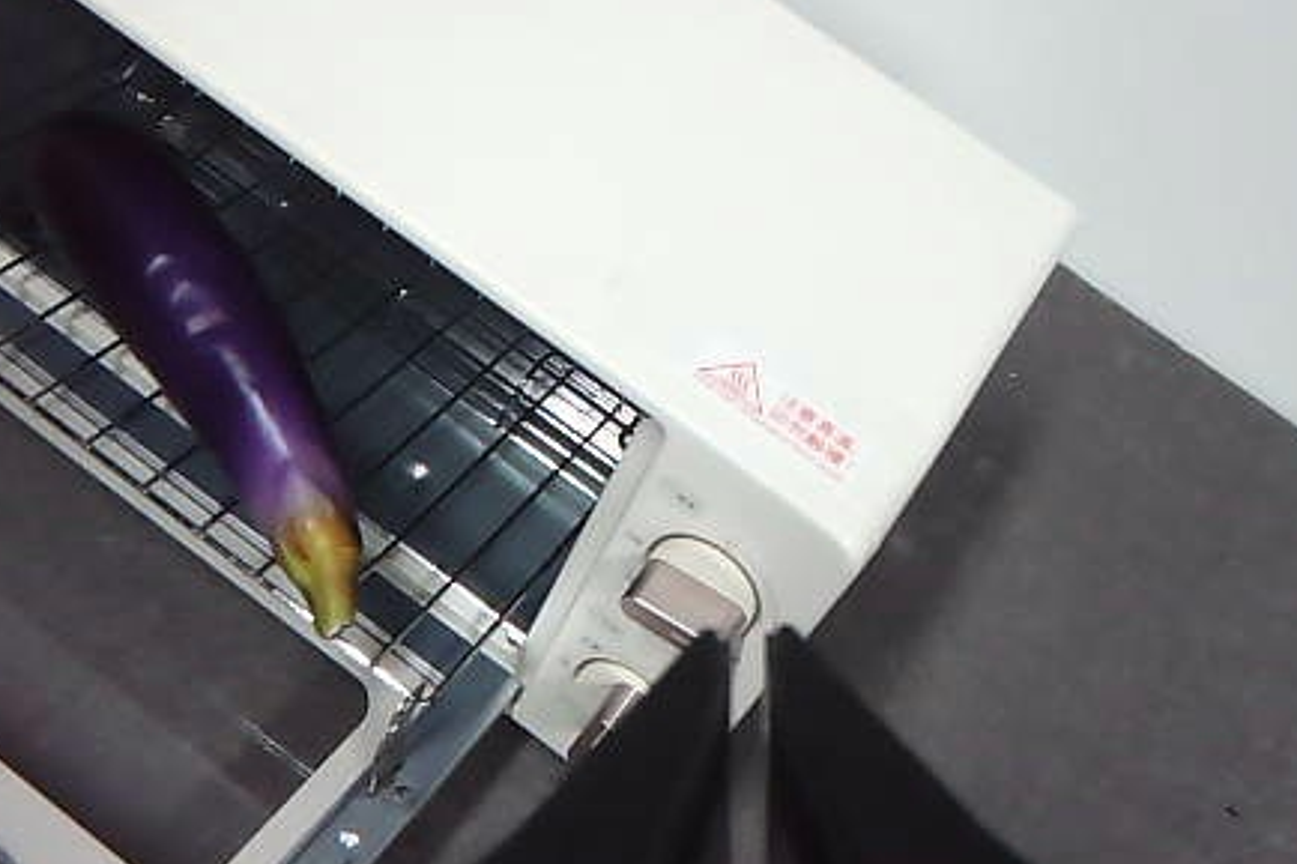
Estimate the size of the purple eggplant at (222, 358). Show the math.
Actual size ≈ 17.5 cm
Opposite edges: (61, 124), (360, 557)
Size in the image = √((360 - 61)² + (557 - 124)²) = 526 px
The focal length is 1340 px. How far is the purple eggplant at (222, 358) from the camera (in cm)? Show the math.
Distance from the camera = focal length · actual size / size in the image = 1340 · 17.5 / 526 = 44.6 cm
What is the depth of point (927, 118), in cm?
49.7
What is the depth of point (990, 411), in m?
0.72
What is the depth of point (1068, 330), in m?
0.79
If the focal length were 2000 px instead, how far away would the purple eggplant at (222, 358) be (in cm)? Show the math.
Distance from the camera = focal length · actual size / size in the image = 2000 · 17.5 / 526 = 66.5 cm
